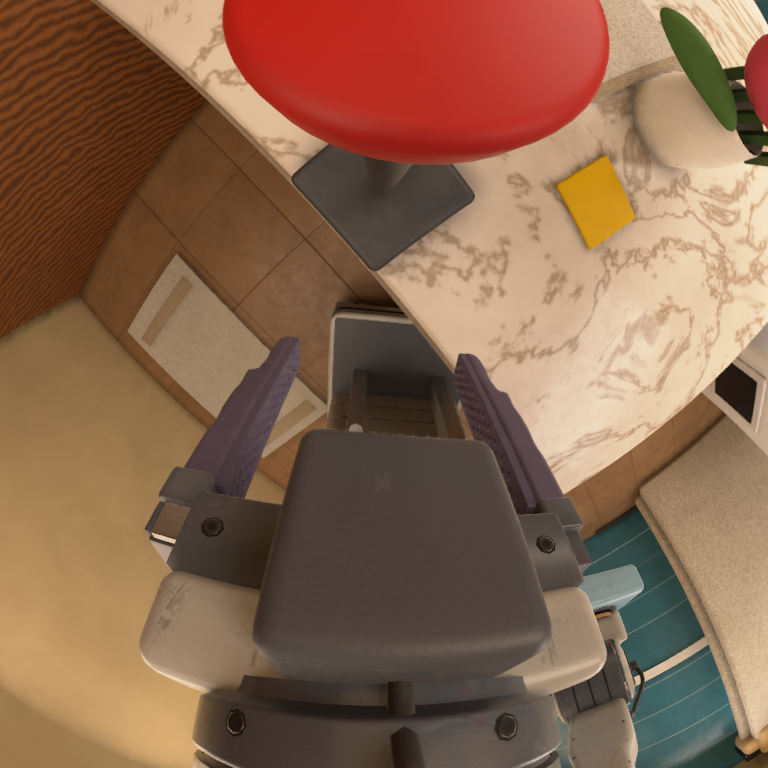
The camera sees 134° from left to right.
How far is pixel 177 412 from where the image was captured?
5.067 feet

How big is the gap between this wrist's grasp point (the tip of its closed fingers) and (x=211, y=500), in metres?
0.120

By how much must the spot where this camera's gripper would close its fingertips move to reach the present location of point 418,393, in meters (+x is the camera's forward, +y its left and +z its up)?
(1.142, -0.141, -0.051)

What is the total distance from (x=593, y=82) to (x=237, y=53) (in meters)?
0.043

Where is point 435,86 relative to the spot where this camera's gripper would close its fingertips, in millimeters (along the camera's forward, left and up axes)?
(-144, -8, 19)

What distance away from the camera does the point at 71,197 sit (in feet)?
2.146

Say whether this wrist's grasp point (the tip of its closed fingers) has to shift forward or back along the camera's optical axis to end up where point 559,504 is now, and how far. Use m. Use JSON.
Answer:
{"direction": "back", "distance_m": 0.090}

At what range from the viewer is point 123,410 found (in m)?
1.241

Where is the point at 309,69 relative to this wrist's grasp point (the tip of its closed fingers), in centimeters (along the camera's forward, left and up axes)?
(-14.5, 0.5, 2.1)

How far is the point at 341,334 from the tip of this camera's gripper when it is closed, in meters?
1.034

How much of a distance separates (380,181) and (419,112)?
0.187 metres

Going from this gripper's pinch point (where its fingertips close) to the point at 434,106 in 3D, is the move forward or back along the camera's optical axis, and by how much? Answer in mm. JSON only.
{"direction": "back", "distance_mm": 142}

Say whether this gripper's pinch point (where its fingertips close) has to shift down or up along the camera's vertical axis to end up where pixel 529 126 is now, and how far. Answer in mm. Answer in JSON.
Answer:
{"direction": "up", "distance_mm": 17}

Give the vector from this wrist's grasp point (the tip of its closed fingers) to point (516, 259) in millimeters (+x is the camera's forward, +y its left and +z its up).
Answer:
(235, -184, 158)

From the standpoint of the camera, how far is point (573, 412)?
536 millimetres

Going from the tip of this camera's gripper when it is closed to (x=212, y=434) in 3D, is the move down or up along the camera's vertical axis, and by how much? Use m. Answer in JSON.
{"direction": "down", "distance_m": 0.028}

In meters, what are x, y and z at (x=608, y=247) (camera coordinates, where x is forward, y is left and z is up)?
(0.385, -0.339, 0.206)

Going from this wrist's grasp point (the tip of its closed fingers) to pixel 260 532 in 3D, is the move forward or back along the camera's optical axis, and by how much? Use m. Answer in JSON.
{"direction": "back", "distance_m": 0.114}

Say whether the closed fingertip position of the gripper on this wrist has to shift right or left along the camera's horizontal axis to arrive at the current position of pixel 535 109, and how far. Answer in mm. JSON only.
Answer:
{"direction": "right", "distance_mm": 20}
